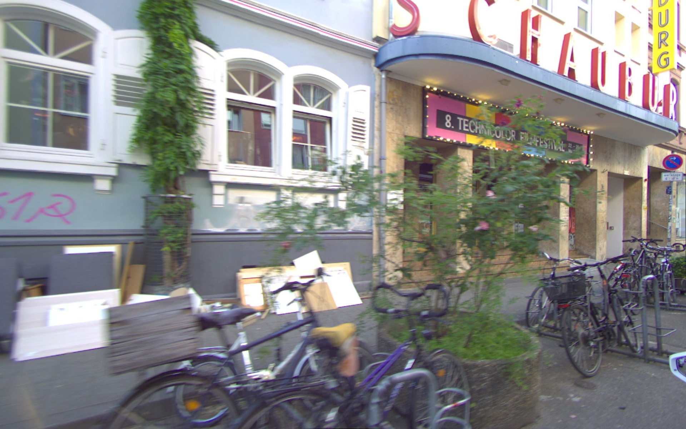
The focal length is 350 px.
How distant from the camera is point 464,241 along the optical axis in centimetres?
283

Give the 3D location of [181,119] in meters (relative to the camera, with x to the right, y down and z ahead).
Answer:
(-2.13, -1.21, 4.56)

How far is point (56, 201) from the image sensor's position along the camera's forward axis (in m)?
4.29

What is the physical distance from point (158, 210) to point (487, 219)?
158 inches

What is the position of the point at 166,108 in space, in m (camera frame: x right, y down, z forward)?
(-2.28, -1.33, 4.49)

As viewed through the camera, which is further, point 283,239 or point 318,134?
point 318,134

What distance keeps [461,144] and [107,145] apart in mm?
6671

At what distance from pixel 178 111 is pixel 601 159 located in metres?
12.5

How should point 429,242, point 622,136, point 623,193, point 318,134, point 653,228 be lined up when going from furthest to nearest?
point 653,228, point 623,193, point 622,136, point 318,134, point 429,242

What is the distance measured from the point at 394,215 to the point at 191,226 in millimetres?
3565

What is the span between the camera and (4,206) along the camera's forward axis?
13.3 ft

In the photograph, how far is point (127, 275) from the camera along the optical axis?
4567 mm

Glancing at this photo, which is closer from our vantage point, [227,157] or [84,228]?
[84,228]

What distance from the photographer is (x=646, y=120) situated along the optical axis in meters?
10.2

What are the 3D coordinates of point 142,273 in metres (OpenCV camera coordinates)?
(-2.71, 0.72, 4.68)

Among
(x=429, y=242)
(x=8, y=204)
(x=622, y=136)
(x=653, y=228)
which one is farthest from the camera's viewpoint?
(x=653, y=228)

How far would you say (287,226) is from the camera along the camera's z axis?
2.46m

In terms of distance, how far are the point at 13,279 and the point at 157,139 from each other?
2091mm

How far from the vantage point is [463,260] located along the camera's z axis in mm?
2800

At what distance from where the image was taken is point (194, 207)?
5043mm

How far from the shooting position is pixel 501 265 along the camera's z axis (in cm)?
279

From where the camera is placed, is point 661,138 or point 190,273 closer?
point 190,273

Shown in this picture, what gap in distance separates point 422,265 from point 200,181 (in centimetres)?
356
